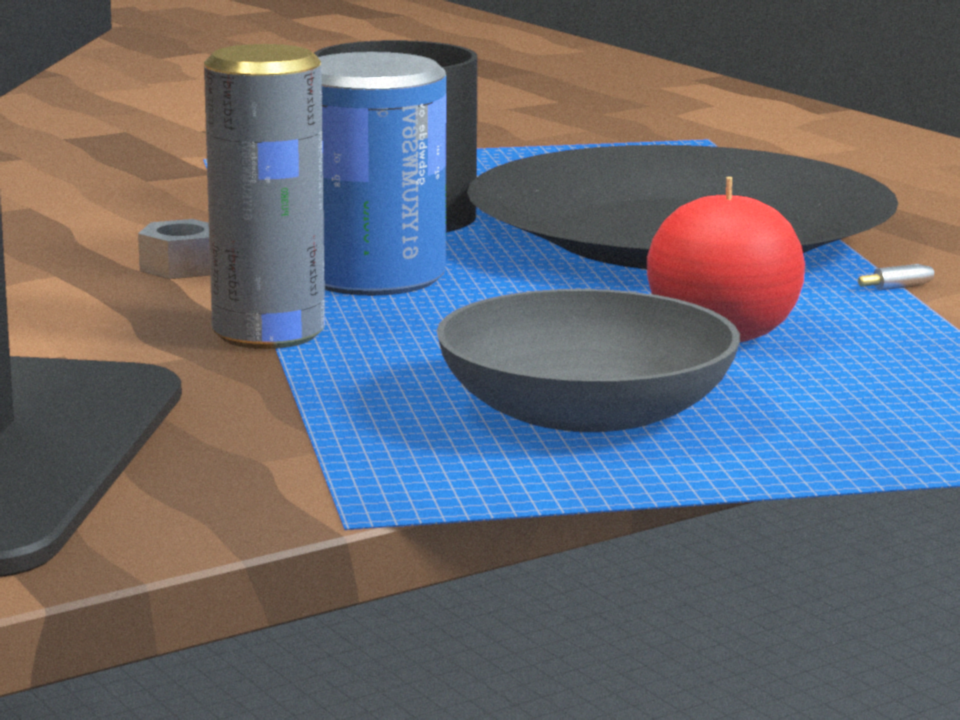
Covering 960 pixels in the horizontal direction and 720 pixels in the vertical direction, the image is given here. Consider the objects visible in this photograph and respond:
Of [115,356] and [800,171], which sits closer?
[115,356]

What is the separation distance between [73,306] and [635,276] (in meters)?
0.285

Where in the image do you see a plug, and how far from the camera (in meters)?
[898, 277], 1.163 meters

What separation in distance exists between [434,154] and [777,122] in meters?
0.458

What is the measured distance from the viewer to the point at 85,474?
89.0 cm

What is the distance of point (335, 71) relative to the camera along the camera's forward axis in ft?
3.710

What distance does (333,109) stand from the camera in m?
1.122

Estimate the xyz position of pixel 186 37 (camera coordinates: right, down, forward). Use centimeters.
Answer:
(-23.1, -25.4, 181.7)

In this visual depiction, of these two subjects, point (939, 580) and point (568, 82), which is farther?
point (939, 580)

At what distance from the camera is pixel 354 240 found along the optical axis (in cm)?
113.9

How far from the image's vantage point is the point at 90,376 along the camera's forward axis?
1.001m

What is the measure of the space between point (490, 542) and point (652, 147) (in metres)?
0.512

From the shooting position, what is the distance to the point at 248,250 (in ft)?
3.446

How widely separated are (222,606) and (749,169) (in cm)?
59.6

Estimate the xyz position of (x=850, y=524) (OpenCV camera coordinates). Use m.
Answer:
(0.473, 0.210, 2.950)

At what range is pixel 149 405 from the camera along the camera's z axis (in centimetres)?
96.6

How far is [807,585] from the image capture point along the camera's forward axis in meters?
2.768
